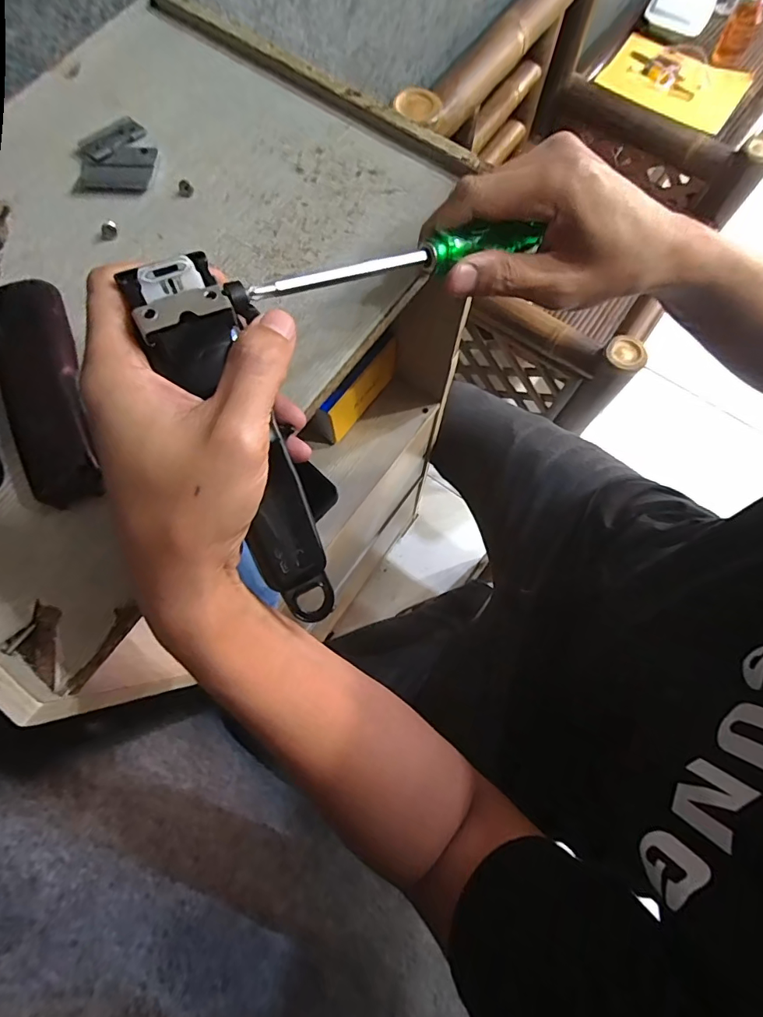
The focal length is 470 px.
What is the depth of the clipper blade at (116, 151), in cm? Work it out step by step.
Edge pixels: (75, 154), (157, 154)
Real size ≈ 5.4 cm
Apparent size = 157 - 75 = 82 px
Depth = focal length * real size / apparent size = 470 * 5.4 / 82 = 31.0 cm
